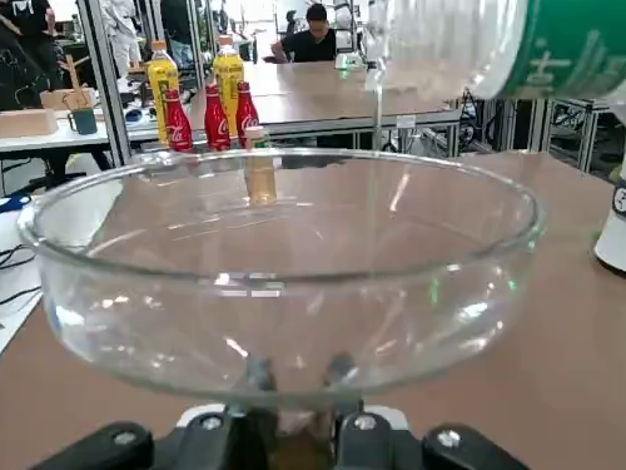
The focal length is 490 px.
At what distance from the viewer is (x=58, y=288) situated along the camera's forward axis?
0.100 meters

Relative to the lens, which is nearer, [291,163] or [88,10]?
[291,163]

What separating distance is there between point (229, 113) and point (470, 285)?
42.30 inches

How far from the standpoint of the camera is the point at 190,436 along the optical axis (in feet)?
0.347

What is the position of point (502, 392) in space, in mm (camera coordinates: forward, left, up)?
(554, -219, -182)

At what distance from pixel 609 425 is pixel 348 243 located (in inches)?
18.56

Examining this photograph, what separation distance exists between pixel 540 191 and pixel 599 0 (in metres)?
1.042

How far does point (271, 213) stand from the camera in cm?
19.7

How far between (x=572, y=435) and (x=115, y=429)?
523mm

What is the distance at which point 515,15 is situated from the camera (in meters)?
0.175

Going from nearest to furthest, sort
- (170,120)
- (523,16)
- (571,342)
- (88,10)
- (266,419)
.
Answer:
(266,419), (523,16), (571,342), (170,120), (88,10)

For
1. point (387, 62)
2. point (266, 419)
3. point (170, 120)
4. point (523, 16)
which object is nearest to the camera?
point (266, 419)

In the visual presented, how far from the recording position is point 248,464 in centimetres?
12.0

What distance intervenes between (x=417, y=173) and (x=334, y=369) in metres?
0.108

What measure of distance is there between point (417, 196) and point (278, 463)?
0.107m

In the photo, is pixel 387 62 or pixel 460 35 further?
pixel 387 62

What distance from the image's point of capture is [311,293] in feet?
0.300

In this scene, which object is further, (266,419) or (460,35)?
(460,35)

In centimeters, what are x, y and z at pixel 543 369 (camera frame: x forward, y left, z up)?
(58.5, -28.3, -16.4)

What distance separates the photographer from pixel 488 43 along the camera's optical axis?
0.608 feet

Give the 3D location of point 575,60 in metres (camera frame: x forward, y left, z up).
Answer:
(0.182, -0.102, 0.067)

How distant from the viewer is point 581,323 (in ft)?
2.163

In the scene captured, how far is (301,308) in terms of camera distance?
0.092 metres
